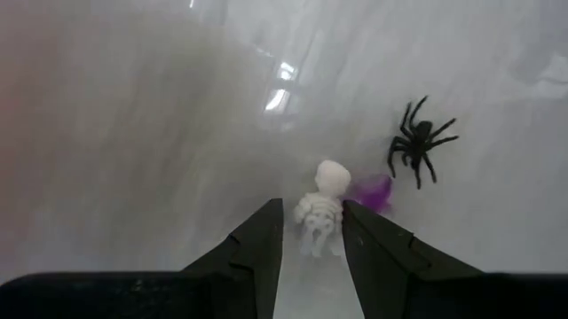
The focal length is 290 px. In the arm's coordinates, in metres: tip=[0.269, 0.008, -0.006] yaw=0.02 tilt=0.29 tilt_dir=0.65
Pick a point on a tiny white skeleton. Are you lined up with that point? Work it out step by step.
Tiny white skeleton: at (318, 209)
Where the gripper would land: (313, 212)
Gap right in the picture: about 0.000 m
Gap up in the picture: about 0.003 m
Picture right, in the arm's axes = (cos(yaw), sin(yaw)) = (cos(0.02), sin(0.02)) = (1.000, 0.020)
Picture up, in the arm's axes = (-sin(yaw), cos(yaw)) = (-0.020, 1.000)
Move = gap right * picture right + gap up * picture up = 0.000 * (1.000, 0.020) + 0.003 * (-0.020, 1.000) = (0.000, 0.003) m
Goal = tip + move = (0.269, 0.008) + (0.000, 0.003) = (0.269, 0.011) m
Length of the move = sqrt(0.000^2 + 0.003^2) = 0.003 m
Lined up (within 0.02 m)? 0.003 < 0.02, so yes
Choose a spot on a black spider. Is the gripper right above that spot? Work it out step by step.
Black spider: at (417, 144)
Where the gripper would land: (313, 212)
Gap right in the picture: about 0.044 m
Gap up in the picture: about 0.025 m
Picture right, in the arm's axes = (cos(yaw), sin(yaw)) = (cos(0.02), sin(0.02)) = (1.000, 0.020)
Picture up, in the arm's axes = (-sin(yaw), cos(yaw)) = (-0.020, 1.000)
Move = gap right * picture right + gap up * picture up = 0.044 * (1.000, 0.020) + 0.025 * (-0.020, 1.000) = (0.043, 0.026) m
Goal = tip + move = (0.269, 0.008) + (0.043, 0.026) = (0.312, 0.034) m
Length of the move = sqrt(0.043^2 + 0.026^2) = 0.050 m
Lined up (within 0.02 m)? 0.050 >= 0.02, so no
